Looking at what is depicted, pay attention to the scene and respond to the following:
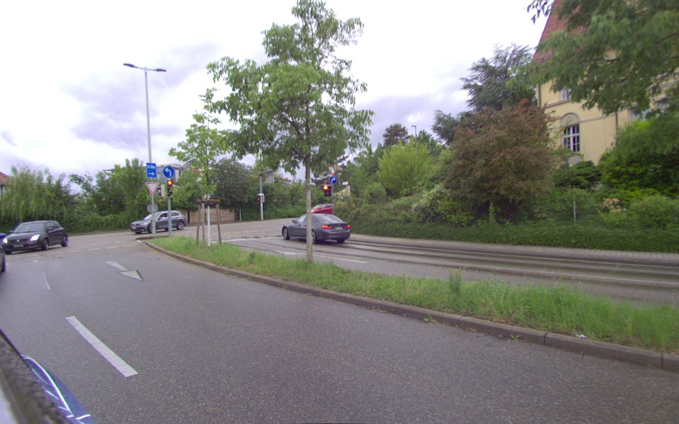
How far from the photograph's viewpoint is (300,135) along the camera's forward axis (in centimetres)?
809

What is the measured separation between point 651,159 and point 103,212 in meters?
49.5

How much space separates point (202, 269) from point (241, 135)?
13.9 ft

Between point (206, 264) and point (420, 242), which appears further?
point (420, 242)

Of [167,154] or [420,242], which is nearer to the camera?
[167,154]

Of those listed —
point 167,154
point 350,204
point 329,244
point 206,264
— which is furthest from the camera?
point 350,204

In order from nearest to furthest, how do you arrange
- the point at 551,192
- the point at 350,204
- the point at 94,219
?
the point at 551,192 → the point at 350,204 → the point at 94,219

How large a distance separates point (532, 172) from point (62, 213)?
44312mm

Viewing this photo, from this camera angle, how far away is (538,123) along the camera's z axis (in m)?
14.7

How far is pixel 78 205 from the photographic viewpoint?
40.2m

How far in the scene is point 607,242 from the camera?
12357 millimetres

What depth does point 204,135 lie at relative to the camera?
40.1 feet

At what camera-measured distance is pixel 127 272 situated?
30.8 ft

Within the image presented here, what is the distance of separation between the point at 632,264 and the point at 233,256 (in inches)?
454

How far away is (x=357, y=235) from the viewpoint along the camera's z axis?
817 inches

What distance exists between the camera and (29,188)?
3598cm

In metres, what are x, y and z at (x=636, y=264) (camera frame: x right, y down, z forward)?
(8.69, 1.50, 10.14)

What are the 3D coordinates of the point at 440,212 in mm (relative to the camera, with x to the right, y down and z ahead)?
(5130, 59, 17122)

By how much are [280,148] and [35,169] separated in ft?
139

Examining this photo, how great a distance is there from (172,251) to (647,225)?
17278mm

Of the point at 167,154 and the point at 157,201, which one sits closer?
the point at 167,154

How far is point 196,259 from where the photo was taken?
11.0 metres

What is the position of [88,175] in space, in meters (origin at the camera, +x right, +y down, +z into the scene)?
(-30.66, -4.28, 43.99)
